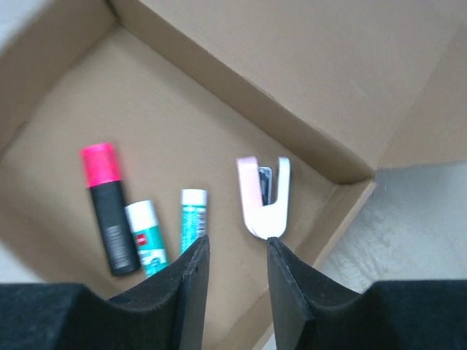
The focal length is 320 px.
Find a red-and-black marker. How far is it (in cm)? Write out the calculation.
Pixel: (98, 156)
Opposite edges: (95, 144), (125, 273)
Size in the image = √((125 − 95)² + (273 − 144)²) = 132 px
Actual size ≈ 10.5 cm
Distance from the camera = focal length × actual size ÷ size in the image = 320 × 10.5 ÷ 132 = 25.5 cm
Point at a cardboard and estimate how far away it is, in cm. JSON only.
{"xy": [356, 87], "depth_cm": 23.5}
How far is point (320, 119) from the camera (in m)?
0.222
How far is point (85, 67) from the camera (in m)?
0.277
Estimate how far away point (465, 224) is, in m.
0.276
